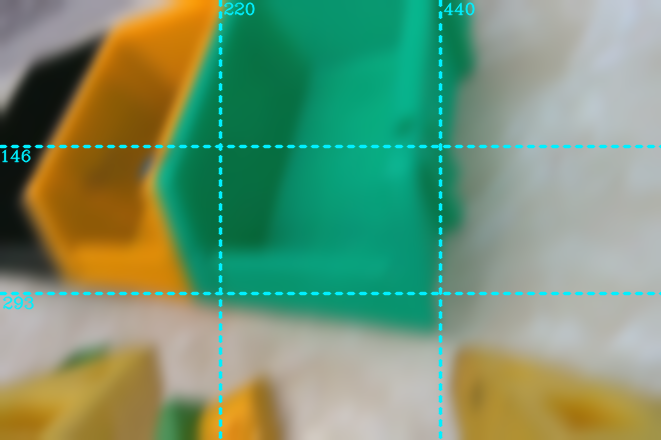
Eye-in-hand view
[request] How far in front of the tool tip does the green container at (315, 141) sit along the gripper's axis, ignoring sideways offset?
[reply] 19.4 cm.
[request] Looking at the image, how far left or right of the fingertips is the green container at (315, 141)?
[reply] Right: 0.7 cm.
